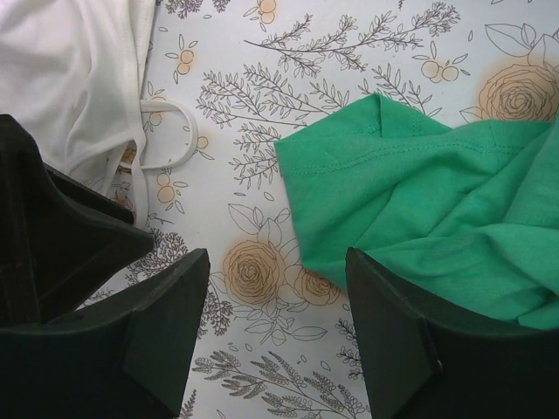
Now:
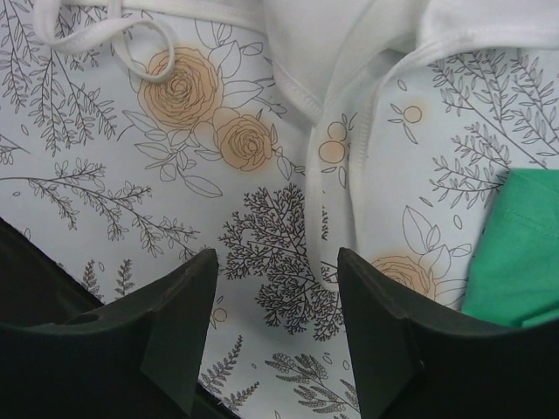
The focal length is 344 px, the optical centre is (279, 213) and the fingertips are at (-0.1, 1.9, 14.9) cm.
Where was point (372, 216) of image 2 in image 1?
[210, 223]
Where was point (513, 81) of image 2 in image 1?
[252, 85]
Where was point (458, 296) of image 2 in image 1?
[299, 251]
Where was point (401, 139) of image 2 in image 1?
[203, 162]
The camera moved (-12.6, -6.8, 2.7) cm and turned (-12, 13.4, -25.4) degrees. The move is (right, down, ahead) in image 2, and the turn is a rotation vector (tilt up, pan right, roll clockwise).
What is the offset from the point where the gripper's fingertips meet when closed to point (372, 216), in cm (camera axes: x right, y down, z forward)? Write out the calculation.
In image 1: (210, 223)
Lens distortion: small
Corrected for the turn = (210, 223) rotated by (12, -13.4, 25.4) degrees = (139, 97)
Disparity in x = 139 - 372 = -233 px
Pixels from centre = 139 - 279 = -140 px
Depth = (focal length · move right - pixels from centre · move ahead) / disparity = (344 · (-12.6) - (-140) · 2.7) / (-233) = (-4334.4 - (-378)) / (-233) = -3956.4 / (-233) = 17.0 cm
Right of the camera = (x - centre x) · depth / focal length = (372 - 279) · 17.0 / 344 = 4.6 cm
Down from the camera = (y - centre y) · depth / focal length = (216 - 213) · 17.0 / 344 = 0.1 cm
Offset = (right, down, depth) - fingertips = (4.6, 0.1, 17.0) - (-0.1, 1.9, 14.9) = (4.7, -1.8, 2.1) cm
If I closed now, would that point be between the fingertips? no
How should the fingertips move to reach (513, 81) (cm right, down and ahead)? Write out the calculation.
In image 1: (252, 85)
Lens distortion: small
Corrected for the turn = (252, 85) rotated by (12, -13.4, 25.4) degrees = (247, -26)
Disparity in x = 247 - 513 = -266 px
Pixels from centre = 247 - 279 = -32 px
Depth = (focal length · move right - pixels from centre · move ahead) / disparity = (344 · (-12.6) - (-32) · 2.7) / (-266) = (-4334.4 - (-86.4)) / (-266) = -4248 / (-266) = 16.0 cm
Right of the camera = (x - centre x) · depth / focal length = (513 - 279) · 16.0 / 344 = 10.9 cm
Down from the camera = (y - centre y) · depth / focal length = (81 - 213) · 16.0 / 344 = -6.1 cm
Offset = (right, down, depth) - fingertips = (10.9, -6.1, 16.0) - (-0.1, 1.9, 14.9) = (11.0, -8.0, 1.1) cm
If I closed now, would that point be between the fingertips? no
